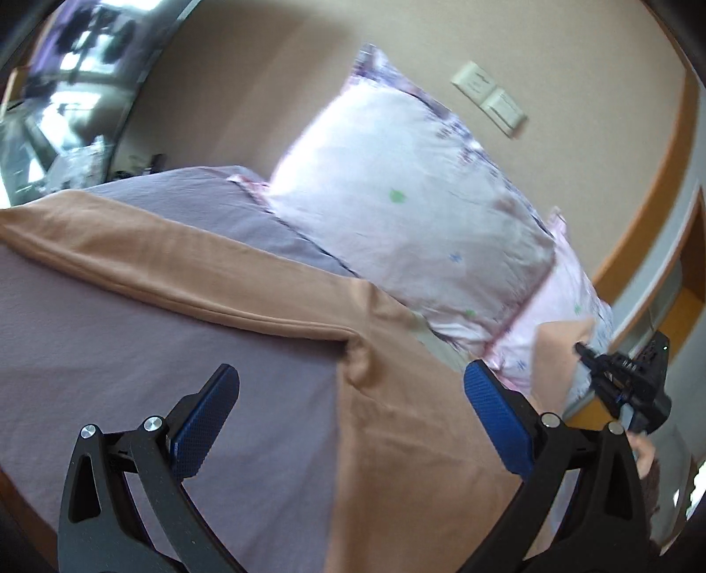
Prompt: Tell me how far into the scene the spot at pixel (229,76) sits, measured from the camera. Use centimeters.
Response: 36.7 cm

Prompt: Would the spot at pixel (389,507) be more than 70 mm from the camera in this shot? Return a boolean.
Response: true

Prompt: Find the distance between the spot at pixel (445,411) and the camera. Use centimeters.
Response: 26.8 cm

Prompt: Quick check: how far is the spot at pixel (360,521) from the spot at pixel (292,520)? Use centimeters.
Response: 4.4 cm

